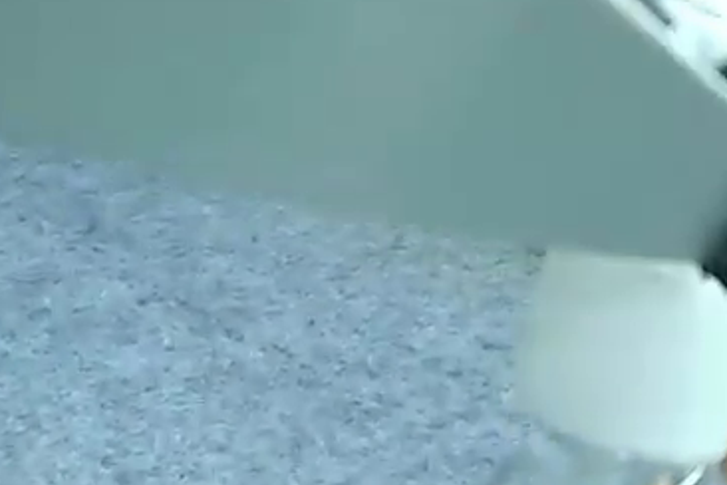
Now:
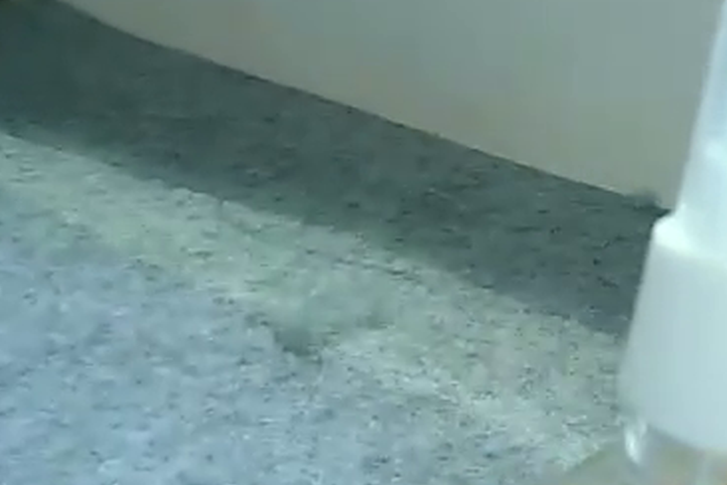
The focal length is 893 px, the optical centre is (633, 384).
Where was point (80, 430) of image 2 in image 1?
[403, 307]
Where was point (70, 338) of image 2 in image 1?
[379, 245]
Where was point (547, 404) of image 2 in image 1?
hidden
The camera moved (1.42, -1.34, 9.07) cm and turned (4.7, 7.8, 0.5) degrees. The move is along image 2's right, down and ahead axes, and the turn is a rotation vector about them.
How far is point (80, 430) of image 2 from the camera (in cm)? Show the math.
In image 1: (403, 307)
Lens distortion: small
Without the rotation = (403, 307) rotated by (-4.7, -7.8, -0.5) degrees = (268, 381)
Parallax in x = 268 − 80 = 188 px
Pixels from centre = 268 − 633 = -365 px
Depth = (focal length × move right − pixels from centre × move ahead) ÷ parallax = (893 × 1.42 − (-365) × 9.07) ÷ 188 = (1268.06 − (-3310.55)) ÷ 188 = 4578.61 ÷ 188 = 24.4 cm
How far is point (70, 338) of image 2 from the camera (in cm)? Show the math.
In image 1: (379, 245)
Lens distortion: small
Without the rotation = (379, 245) rotated by (-4.7, -7.8, -0.5) degrees = (244, 317)
Parallax in x = 244 − 70 = 174 px
Pixels from centre = 244 − 633 = -389 px
Depth = (focal length × move right − pixels from centre × move ahead) ÷ parallax = (893 × 1.42 − (-389) × 9.07) ÷ 174 = (1268.06 − (-3528.23)) ÷ 174 = 4796.29 ÷ 174 = 27.6 cm
